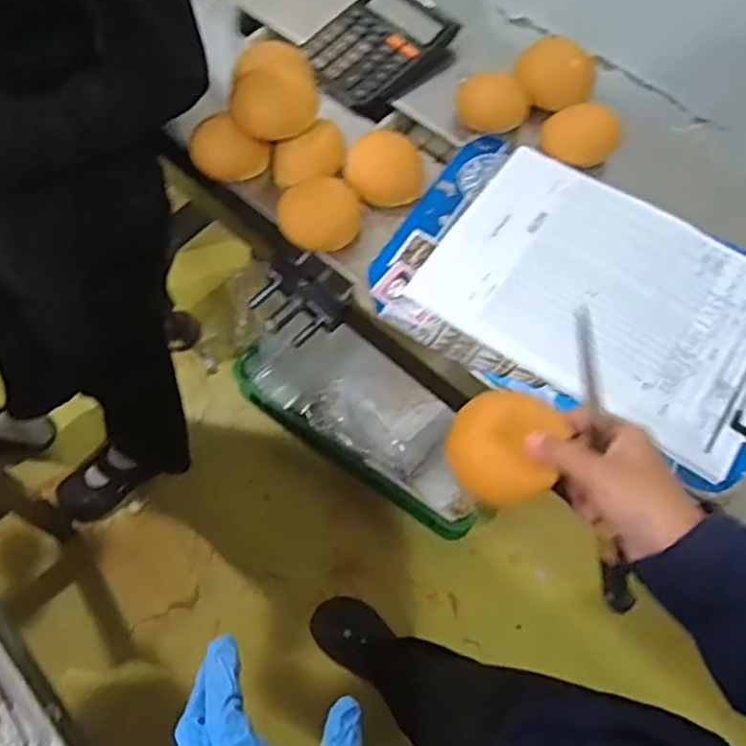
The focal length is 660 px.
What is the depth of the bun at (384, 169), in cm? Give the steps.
Endpoints: (343, 170), (425, 170)
True size ~ 7.9 cm
Size in the image = 425 - 343 = 82 px
Distance = focal length * true size / size in the image = 660 * 7.9 / 82 = 63.6 cm
